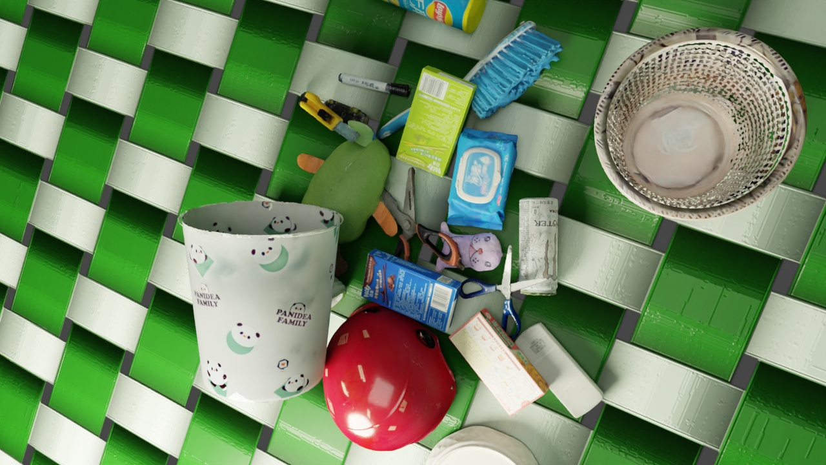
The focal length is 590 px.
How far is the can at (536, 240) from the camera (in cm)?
90.3
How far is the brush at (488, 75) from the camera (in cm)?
94.6
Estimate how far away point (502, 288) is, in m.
0.902
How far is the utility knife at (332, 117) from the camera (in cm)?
97.5
